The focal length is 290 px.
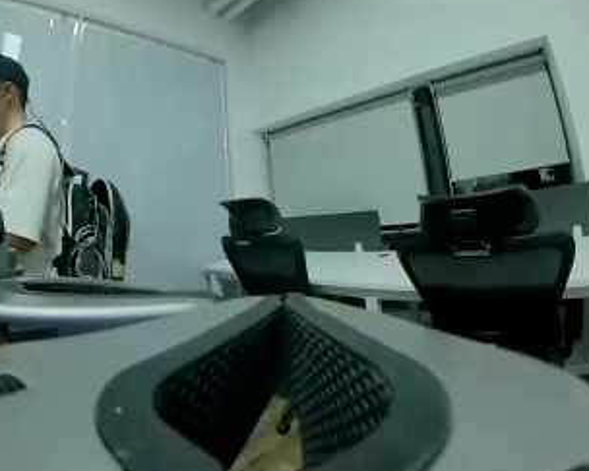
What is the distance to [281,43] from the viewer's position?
2000mm

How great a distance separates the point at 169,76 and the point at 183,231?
109.6 cm

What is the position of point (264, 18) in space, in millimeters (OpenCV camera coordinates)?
(-265, -1862, 2076)

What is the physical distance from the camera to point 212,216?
2.085m

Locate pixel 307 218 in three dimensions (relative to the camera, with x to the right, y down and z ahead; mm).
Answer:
(85, -115, 1997)

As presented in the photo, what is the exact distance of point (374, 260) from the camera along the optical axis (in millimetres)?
1546

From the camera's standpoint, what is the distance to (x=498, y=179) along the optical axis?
1435mm

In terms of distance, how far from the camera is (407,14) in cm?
136.8

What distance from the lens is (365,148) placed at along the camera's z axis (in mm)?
1870

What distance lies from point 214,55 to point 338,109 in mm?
1107

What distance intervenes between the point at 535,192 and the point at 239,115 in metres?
2.075

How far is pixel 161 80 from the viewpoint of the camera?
5.624 feet

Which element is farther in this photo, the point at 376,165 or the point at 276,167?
the point at 276,167

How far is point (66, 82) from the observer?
1.266m

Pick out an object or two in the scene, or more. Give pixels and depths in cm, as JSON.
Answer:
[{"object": "chair", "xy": [502, 254], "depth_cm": 68.5}]

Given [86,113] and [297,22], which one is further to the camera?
[297,22]

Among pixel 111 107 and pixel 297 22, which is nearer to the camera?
pixel 111 107

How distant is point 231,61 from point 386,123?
1402 mm
